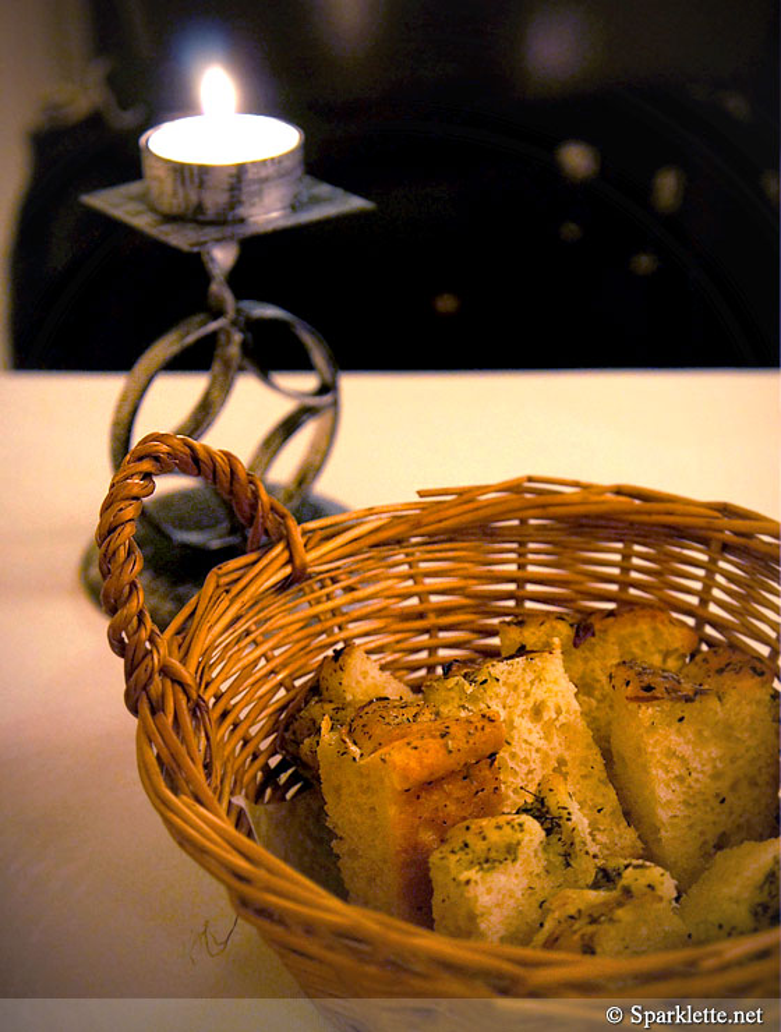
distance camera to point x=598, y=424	485 mm
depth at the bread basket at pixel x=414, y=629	337 mm
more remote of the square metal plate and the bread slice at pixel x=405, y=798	The square metal plate
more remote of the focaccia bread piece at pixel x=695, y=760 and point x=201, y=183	Point x=201, y=183
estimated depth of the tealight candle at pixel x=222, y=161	374 mm
